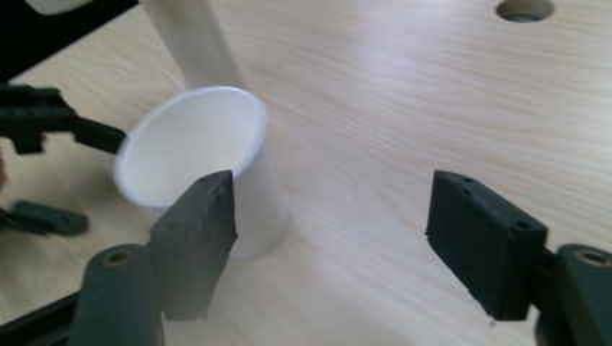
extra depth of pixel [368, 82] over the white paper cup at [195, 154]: 11 centimetres
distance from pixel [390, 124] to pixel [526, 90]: 11 centimetres
